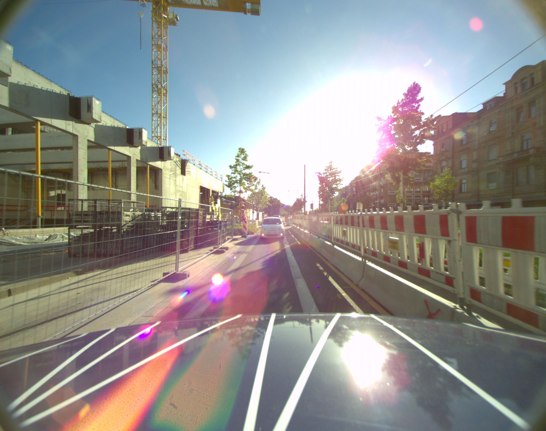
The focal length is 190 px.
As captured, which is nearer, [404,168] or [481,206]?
[404,168]

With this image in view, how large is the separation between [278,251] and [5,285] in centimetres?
780

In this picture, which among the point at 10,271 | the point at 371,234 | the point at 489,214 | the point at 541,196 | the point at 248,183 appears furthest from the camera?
the point at 489,214

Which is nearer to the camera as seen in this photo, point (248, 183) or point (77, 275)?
point (77, 275)

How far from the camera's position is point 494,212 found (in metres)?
26.6

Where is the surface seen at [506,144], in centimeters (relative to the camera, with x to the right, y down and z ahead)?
(3018, -946, 2491)

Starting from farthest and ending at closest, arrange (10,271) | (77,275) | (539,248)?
(10,271) > (77,275) > (539,248)

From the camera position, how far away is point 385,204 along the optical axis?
64645 mm

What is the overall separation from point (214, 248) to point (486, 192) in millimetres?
38145

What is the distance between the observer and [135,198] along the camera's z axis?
45.9 feet

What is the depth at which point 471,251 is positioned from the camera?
175 cm

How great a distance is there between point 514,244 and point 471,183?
40530 millimetres

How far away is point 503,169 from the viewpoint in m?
24.7

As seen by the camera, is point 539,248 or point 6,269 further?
point 6,269

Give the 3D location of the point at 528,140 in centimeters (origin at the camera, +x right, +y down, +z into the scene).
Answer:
(3054, -923, 2305)

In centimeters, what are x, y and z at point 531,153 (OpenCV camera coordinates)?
(2909, -718, 2162)

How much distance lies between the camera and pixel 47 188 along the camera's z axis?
74.1ft

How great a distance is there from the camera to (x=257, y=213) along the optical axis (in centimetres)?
3224

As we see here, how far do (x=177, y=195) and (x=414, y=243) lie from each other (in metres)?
20.8

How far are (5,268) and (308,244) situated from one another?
10772 mm

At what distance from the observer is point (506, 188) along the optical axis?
81.6ft

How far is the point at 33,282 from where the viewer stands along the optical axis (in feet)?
14.3

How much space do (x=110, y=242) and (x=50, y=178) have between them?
1075 inches
